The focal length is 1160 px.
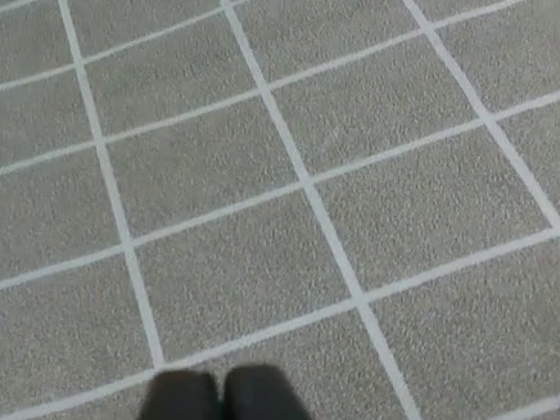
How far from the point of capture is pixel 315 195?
296mm

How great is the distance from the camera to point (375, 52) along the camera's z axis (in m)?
0.33

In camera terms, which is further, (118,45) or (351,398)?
(118,45)

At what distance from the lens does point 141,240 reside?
0.977 ft

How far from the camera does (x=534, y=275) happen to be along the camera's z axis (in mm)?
268

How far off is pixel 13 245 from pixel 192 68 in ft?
0.25

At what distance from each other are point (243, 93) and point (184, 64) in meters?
0.03

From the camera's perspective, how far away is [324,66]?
12.95 inches

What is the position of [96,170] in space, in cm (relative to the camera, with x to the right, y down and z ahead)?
(-5.0, -1.1, 31.7)

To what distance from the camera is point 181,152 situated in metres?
0.32

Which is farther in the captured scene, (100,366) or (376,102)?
(376,102)

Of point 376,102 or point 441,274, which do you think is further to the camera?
point 376,102

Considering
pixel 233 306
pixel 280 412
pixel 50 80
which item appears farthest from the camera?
pixel 50 80

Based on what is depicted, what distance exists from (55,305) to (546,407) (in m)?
0.12

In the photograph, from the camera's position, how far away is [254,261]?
0.937 ft

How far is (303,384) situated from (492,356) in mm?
41

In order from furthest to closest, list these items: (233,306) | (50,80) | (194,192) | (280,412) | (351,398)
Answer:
(50,80) > (194,192) > (233,306) > (351,398) > (280,412)

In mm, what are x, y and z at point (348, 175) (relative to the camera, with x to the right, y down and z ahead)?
(17, -9, 299)

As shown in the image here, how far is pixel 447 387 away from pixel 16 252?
0.12 m

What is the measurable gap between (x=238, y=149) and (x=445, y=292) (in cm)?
7.4

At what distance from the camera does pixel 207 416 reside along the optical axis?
0.341ft

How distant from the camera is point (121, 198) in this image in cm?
30.9

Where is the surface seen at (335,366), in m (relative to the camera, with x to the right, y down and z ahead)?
(0.012, 0.034, 0.261)
